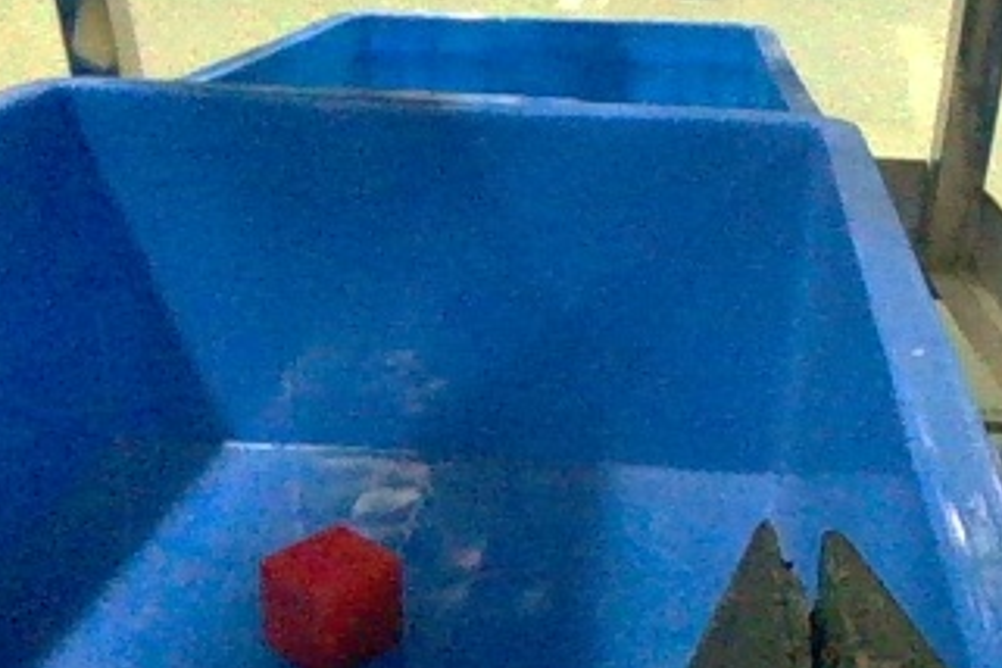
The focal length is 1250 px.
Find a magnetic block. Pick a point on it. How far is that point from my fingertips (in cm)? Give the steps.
Where the fingertips would meet: at (795, 566), depth ≈ 10.1 cm
Magnetic block: at (335, 604), depth ≈ 42.1 cm
Forward = object depth - fingertip depth = 42.1 - 10.1 = 32.0 cm
Right of the fingertips ≈ -12.7 cm
Down from the fingertips ≈ 8.5 cm
Total distance = sqrt(forward^2 + right^2 + down^2) = sqrt(32.0^2 + (-12.7)^2 + 8.5^2) = 35.5 cm
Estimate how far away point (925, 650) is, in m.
0.08
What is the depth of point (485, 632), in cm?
46.3
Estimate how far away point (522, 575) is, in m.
0.50
